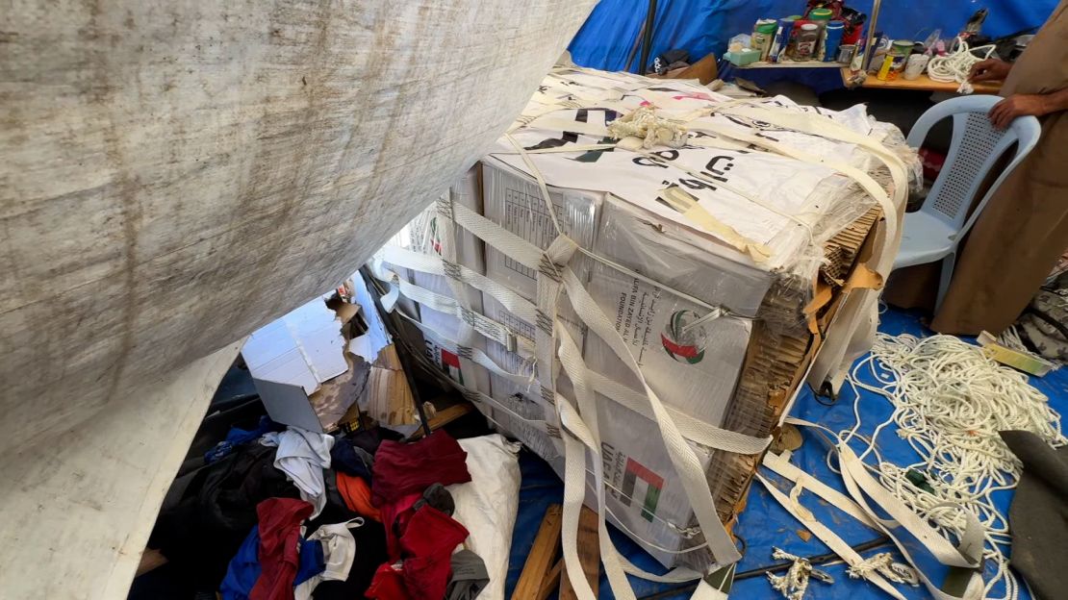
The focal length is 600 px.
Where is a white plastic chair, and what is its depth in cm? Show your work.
Pixel: (960, 181)
Opposite edges: (934, 307), (997, 97)
Span in the image = sqrt((997 - 934)^2 + (307 - 97)^2) = 219 px
Physical span: about 80.0 cm
Depth = focal length * physical span / span in the image = 600 * 80.0 / 219 = 219.2 cm
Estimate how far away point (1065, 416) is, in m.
2.01
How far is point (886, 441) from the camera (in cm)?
194.8
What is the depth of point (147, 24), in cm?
51.3
